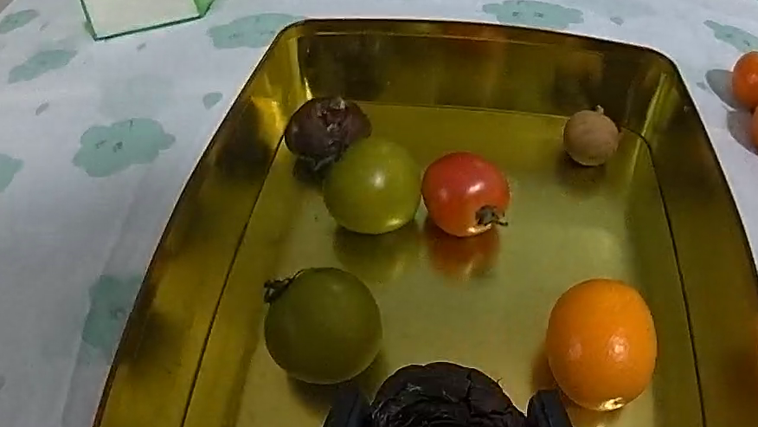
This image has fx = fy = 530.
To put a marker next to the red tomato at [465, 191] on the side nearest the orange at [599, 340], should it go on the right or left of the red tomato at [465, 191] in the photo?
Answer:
right
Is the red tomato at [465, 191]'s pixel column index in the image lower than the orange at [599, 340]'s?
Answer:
yes
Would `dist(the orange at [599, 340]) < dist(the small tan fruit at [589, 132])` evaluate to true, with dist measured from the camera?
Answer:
yes
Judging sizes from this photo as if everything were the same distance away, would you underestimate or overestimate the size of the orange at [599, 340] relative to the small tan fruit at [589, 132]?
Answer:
overestimate
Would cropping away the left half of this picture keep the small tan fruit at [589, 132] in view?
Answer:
yes
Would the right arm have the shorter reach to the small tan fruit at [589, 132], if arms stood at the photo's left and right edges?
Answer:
yes
